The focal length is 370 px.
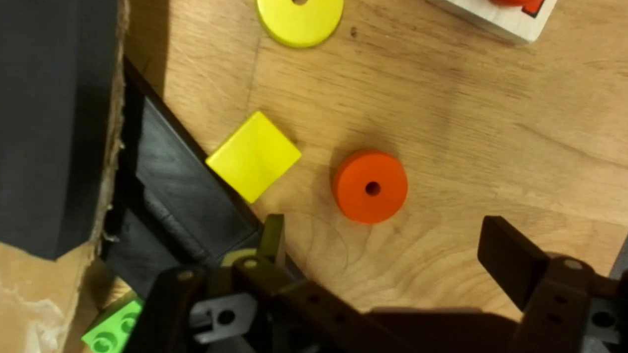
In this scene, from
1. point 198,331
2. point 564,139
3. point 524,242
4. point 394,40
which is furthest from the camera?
point 564,139

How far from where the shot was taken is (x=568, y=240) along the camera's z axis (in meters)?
0.211

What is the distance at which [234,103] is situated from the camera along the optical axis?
0.169 m

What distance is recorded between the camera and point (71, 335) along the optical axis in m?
0.179

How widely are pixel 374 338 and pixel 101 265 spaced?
0.157m

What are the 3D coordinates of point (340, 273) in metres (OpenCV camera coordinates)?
(0.015, 0.053, 0.200)

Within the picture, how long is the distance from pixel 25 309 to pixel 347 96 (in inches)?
6.67

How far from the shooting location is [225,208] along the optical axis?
0.550 ft

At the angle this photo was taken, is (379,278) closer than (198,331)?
No

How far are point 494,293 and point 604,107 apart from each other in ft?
0.385

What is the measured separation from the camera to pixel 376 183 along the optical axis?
0.176 m

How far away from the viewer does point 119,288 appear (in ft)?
0.613

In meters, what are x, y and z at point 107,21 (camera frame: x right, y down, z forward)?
(-0.066, -0.050, 0.118)

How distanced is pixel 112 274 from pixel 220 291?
0.103 meters

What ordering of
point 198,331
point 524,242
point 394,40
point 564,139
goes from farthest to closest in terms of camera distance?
point 564,139
point 394,40
point 524,242
point 198,331

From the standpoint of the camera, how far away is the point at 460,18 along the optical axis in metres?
0.169

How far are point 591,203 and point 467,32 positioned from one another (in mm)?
123

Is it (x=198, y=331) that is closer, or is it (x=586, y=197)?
(x=198, y=331)

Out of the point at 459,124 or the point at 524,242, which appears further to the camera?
the point at 459,124

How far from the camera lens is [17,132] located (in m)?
0.114

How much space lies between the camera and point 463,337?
86 millimetres

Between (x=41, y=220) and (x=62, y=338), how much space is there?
0.237ft

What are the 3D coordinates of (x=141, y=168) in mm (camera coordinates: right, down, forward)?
(-75, -3, 158)
